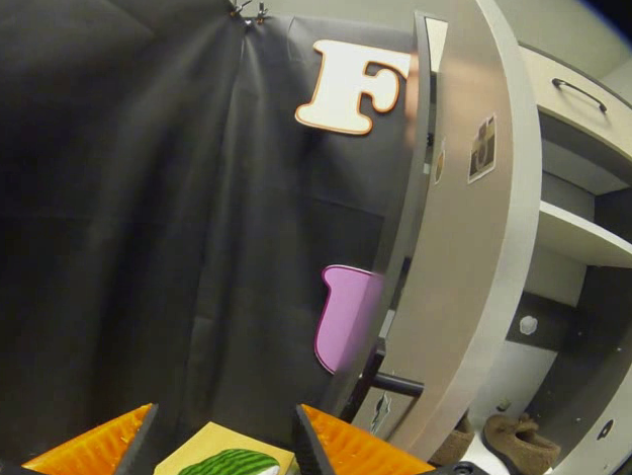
Query: depth from camera for point (20, 64)
Result: In this image, the depth of point (20, 64) is roughly 216 millimeters.
Query: How far back is point (294, 287) relative to point (123, 168), as seen by the camera?
Result: With point (123, 168) set to zero depth, point (294, 287) sits at 313 millimeters.
Query: Give me the depth of point (176, 148).
Result: The image puts point (176, 148) at a depth of 569 millimeters.
Query: Farther one, point (117, 139) or point (340, 93)?
Result: Checking point (117, 139) against point (340, 93), the farther from the camera turns out to be point (340, 93).
Query: What's the distance from my viewpoint to point (243, 149)?
Result: Point (243, 149) is at a depth of 747 millimeters.
